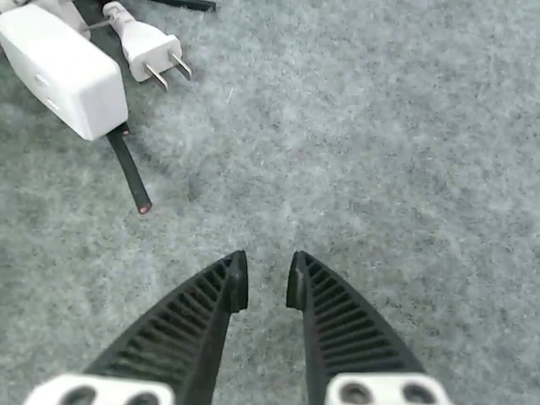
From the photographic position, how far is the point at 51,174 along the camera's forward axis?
16.3 centimetres

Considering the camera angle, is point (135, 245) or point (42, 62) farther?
point (135, 245)

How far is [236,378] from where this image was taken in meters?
0.151

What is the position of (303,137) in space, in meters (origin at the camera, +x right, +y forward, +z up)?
(0.017, 0.179, 0.029)

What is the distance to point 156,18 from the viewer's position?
185mm

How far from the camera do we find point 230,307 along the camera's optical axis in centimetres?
11.6

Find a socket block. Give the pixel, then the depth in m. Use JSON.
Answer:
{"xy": [60, 72], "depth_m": 0.127}

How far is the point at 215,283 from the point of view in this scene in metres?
0.115

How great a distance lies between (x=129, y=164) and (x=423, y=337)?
0.143m

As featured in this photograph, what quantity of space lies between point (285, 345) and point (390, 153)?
99 millimetres

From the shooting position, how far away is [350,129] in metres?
0.183

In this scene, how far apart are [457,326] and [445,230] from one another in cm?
4.2

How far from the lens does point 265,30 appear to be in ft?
0.624

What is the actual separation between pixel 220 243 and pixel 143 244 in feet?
0.104

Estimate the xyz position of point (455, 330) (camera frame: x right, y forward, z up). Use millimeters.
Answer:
(81, 165, -56)

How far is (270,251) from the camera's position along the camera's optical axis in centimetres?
16.4

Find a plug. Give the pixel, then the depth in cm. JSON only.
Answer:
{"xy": [148, 46], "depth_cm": 16.8}

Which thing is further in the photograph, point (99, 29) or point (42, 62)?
point (99, 29)

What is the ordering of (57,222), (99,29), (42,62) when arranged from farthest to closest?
(99,29), (57,222), (42,62)
